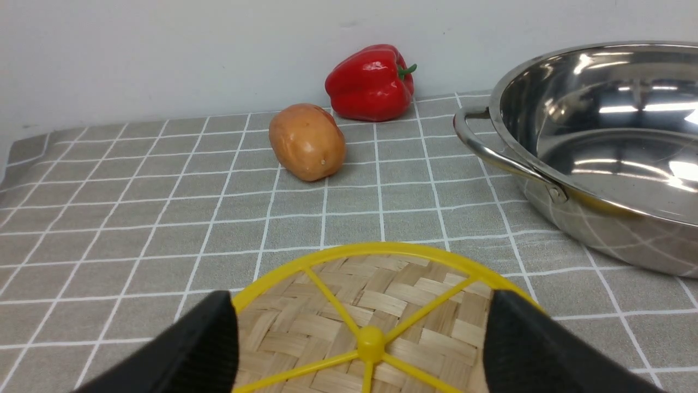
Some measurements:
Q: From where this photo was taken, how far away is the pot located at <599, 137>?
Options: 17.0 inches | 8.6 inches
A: 17.0 inches
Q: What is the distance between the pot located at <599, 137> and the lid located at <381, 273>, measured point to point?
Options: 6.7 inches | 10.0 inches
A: 10.0 inches
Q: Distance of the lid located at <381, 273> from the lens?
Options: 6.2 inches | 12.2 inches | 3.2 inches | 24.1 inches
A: 12.2 inches
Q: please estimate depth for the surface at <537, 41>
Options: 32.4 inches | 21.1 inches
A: 21.1 inches
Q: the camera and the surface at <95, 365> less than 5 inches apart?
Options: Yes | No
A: No
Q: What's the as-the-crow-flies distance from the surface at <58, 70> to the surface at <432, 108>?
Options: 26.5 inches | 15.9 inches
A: 15.9 inches
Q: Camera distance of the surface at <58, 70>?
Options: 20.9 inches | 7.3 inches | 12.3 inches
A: 20.9 inches
